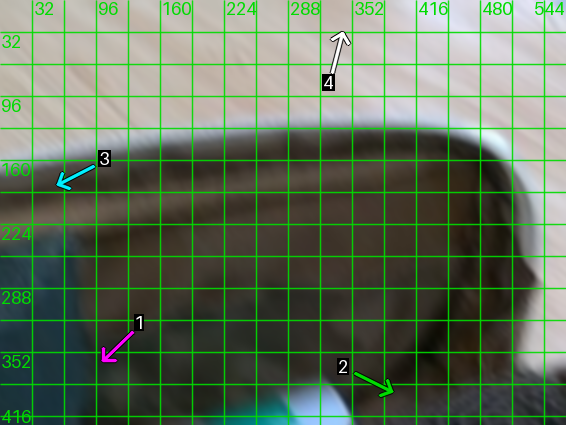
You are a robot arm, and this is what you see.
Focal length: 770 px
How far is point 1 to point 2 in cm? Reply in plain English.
Around 10.0cm.
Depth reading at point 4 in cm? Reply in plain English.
Depth: 37.8cm.
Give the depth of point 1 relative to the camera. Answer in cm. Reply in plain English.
About 17.6cm from the camera.
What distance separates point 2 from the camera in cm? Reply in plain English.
23.8cm.
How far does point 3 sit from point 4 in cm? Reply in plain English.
25.7cm
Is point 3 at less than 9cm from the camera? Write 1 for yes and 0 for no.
0
